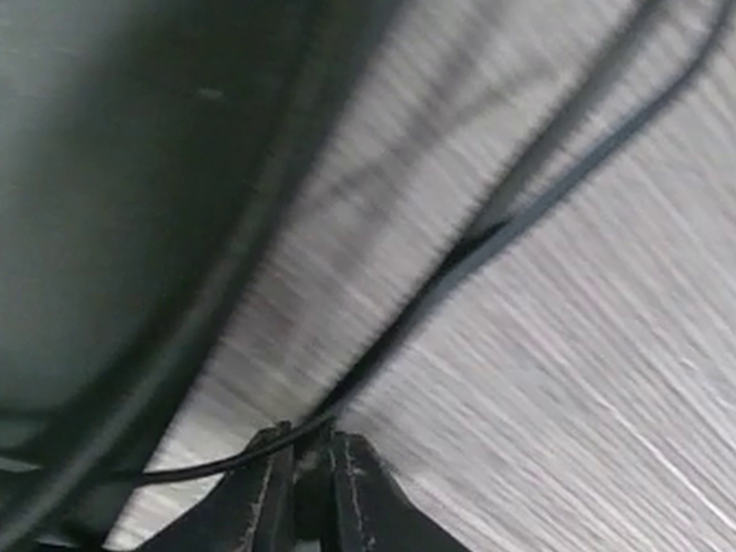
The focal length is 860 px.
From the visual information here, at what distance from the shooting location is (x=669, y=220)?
17.3 cm

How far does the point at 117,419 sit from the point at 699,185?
0.393 ft

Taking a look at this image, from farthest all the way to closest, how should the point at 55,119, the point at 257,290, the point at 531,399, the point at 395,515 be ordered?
the point at 531,399
the point at 257,290
the point at 55,119
the point at 395,515

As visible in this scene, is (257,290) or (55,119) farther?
(257,290)

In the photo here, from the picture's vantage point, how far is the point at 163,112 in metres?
0.14

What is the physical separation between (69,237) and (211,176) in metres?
0.03

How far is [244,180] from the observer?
143 mm

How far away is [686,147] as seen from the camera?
0.548 feet

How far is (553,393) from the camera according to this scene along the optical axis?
18.5 centimetres

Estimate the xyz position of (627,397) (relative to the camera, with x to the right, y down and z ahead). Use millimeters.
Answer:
(57, 27, 191)

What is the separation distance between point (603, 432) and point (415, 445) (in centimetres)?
4.5

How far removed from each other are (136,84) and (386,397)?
0.08 m

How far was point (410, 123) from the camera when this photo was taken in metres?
0.15

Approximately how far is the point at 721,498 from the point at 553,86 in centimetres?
12.0

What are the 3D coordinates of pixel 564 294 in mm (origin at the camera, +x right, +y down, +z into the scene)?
(39, 4, 175)

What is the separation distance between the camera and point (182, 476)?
167mm

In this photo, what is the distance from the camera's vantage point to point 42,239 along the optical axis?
0.14 m

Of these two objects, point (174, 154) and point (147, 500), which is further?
point (147, 500)

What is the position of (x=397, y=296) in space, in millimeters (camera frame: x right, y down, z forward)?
(5, 4, 166)

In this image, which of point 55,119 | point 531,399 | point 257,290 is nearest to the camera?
point 55,119

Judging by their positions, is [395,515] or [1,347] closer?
[395,515]

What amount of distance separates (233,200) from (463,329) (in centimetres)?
5.6

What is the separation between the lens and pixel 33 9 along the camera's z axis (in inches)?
4.95
